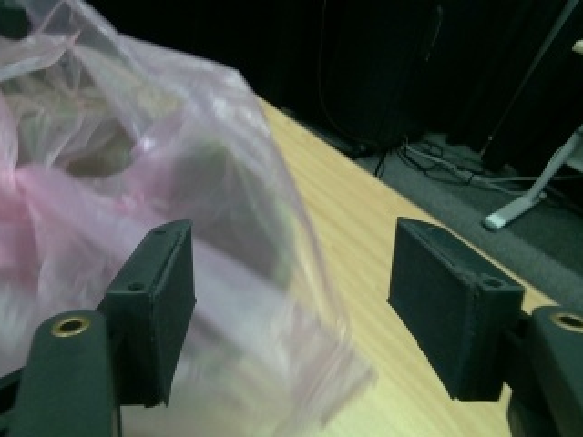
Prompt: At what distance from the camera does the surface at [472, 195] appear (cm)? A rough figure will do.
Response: Approximately 192 centimetres

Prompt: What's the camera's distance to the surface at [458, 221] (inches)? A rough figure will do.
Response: Approximately 69 inches

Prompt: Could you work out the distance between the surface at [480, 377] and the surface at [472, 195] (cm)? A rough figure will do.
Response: Approximately 201 centimetres

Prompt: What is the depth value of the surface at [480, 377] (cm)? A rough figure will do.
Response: Approximately 8 centimetres

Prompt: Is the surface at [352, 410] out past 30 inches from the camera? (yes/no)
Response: No

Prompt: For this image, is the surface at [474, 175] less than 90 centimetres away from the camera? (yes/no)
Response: No

